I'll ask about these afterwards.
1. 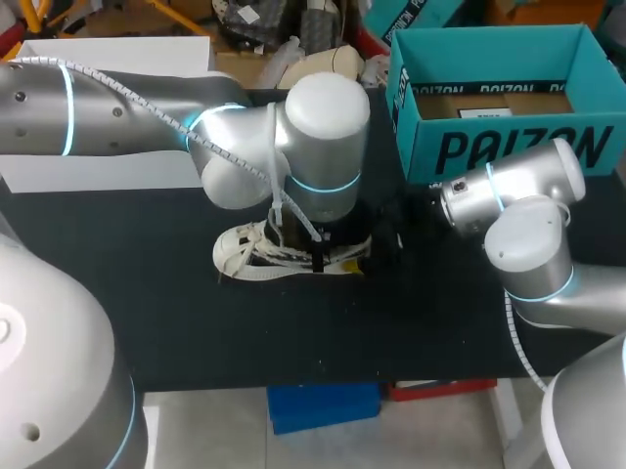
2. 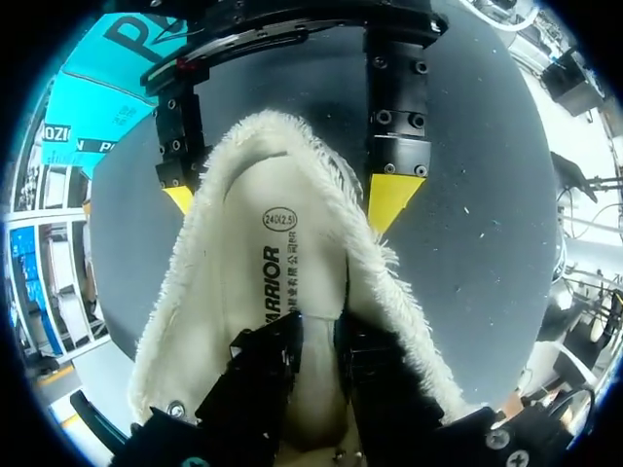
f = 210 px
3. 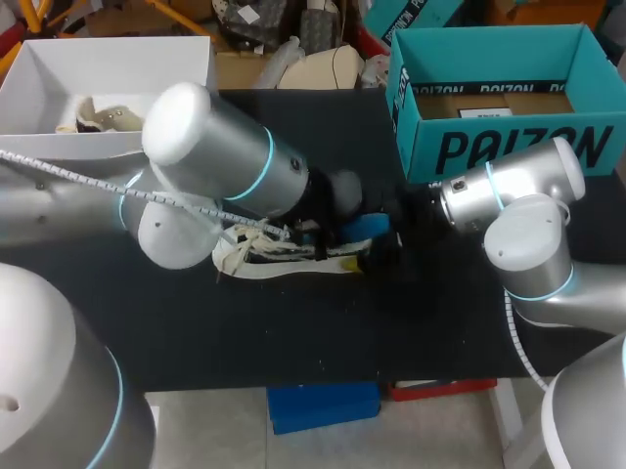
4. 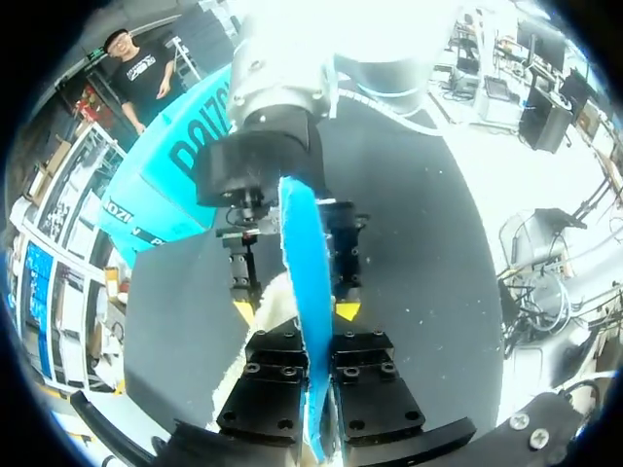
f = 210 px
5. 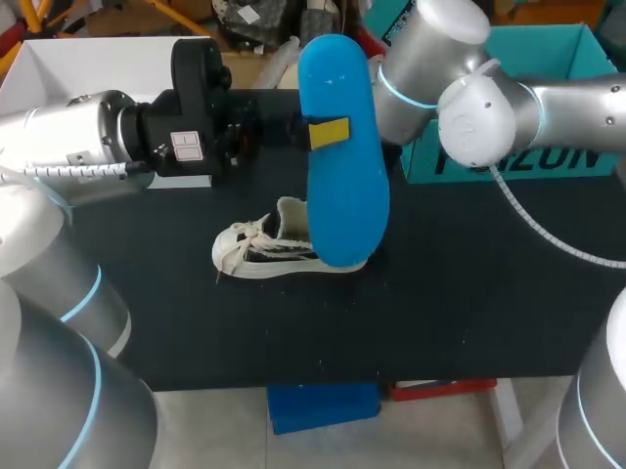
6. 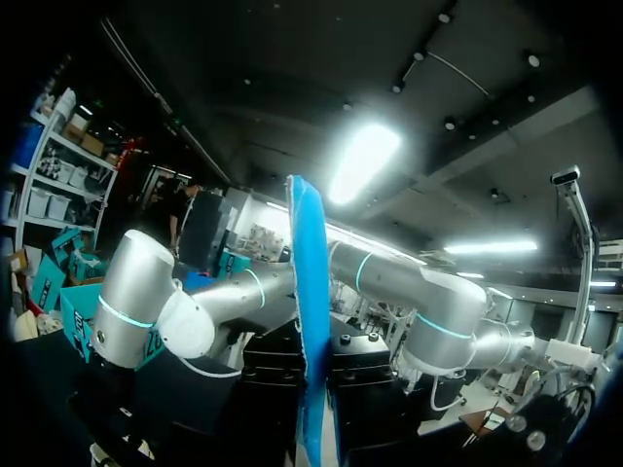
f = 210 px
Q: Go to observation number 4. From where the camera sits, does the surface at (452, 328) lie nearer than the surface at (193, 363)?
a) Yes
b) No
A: a
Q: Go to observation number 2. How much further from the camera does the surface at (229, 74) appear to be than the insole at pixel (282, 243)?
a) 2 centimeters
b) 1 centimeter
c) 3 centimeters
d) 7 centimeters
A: c
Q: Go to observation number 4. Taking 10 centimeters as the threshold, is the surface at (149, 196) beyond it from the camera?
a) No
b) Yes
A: b
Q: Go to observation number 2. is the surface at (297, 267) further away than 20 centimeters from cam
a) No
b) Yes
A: a
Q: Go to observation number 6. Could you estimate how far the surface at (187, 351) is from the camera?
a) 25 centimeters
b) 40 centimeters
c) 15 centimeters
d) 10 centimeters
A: a
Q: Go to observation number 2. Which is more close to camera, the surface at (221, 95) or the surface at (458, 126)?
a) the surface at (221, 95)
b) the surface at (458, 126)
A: b
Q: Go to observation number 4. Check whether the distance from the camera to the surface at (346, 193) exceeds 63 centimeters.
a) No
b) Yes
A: a
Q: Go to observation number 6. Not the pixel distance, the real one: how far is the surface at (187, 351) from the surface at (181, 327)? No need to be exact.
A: 5 centimeters.
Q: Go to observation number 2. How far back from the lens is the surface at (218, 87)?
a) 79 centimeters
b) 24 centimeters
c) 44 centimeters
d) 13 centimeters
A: d
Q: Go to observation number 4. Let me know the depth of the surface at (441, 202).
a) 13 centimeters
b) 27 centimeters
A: b
